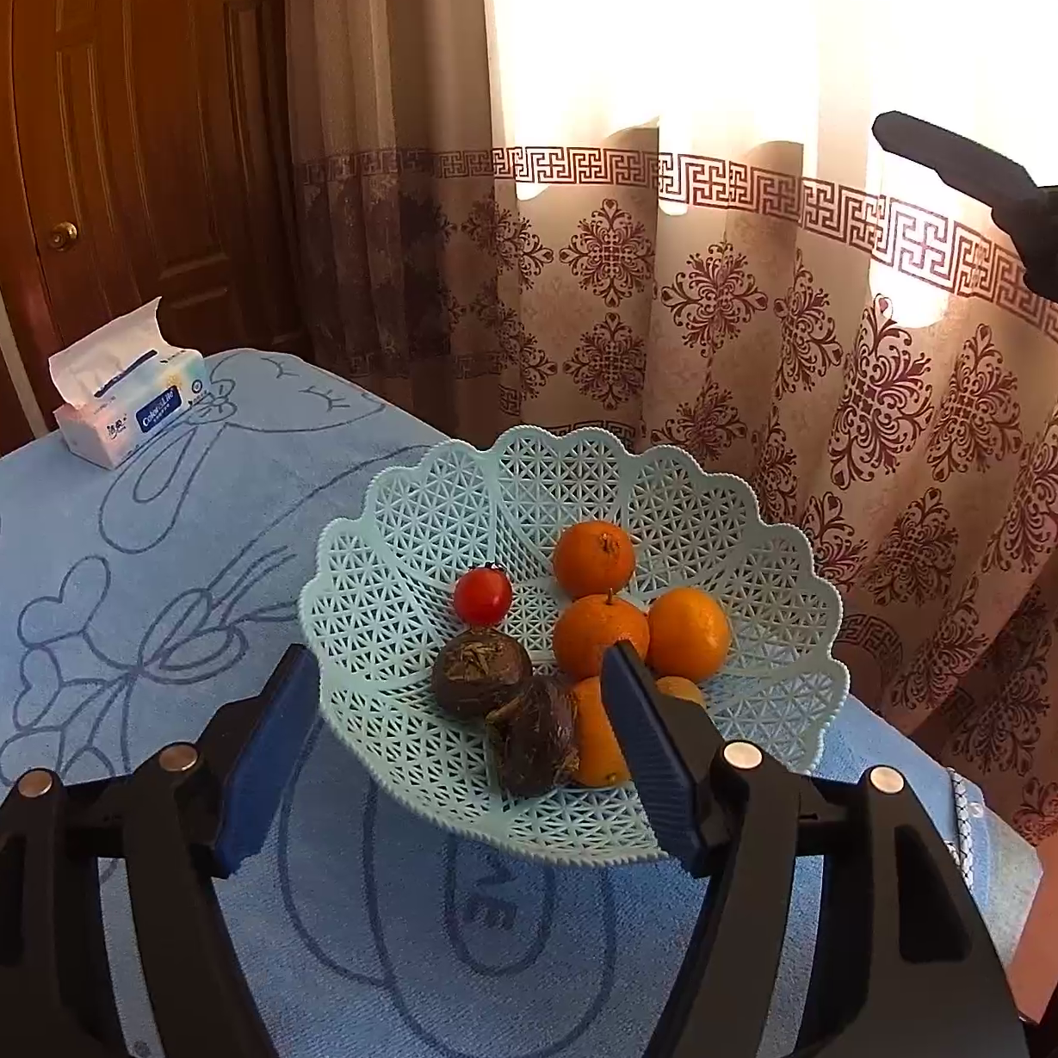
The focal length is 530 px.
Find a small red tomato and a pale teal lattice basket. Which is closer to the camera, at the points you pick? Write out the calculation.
Small red tomato: pixel (483, 597), depth ~ 22.9 cm
Pale teal lattice basket: pixel (552, 480), depth ~ 27.7 cm
Compare the depths: 22.9 < 27.7
Answer: small red tomato
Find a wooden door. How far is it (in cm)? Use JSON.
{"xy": [139, 162], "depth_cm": 85.7}
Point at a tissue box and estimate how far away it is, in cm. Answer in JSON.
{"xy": [130, 403], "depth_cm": 36.2}
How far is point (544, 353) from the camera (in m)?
0.69
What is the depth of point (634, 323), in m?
0.66
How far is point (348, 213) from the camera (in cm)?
83.6
